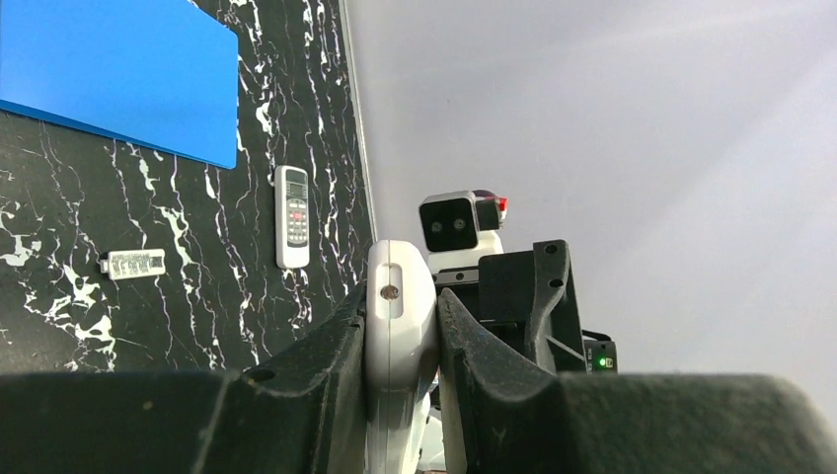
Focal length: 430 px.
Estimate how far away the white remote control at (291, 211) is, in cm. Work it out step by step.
Actual span ≈ 13.4 cm
Endpoints: (290, 166), (293, 267)
Span in the image = √((293 - 290)² + (267 - 166)²) = 101 px
Distance = focal length · actual span / span in the image = 430 · 13.4 / 101 = 57.0 cm
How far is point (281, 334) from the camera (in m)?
0.56
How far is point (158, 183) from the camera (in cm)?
40.2
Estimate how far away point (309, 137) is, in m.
0.63
